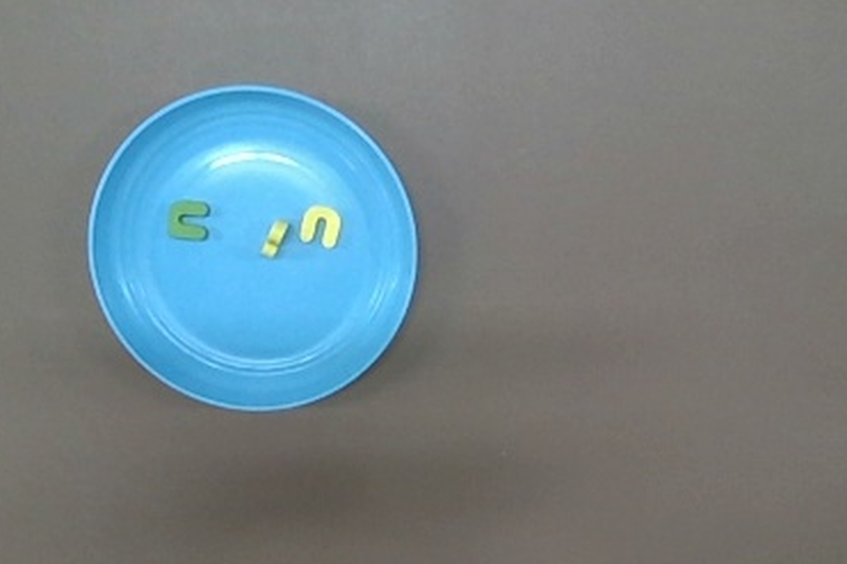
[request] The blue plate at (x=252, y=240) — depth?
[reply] Roughly 55 centimeters
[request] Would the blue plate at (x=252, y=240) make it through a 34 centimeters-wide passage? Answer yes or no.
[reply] Yes
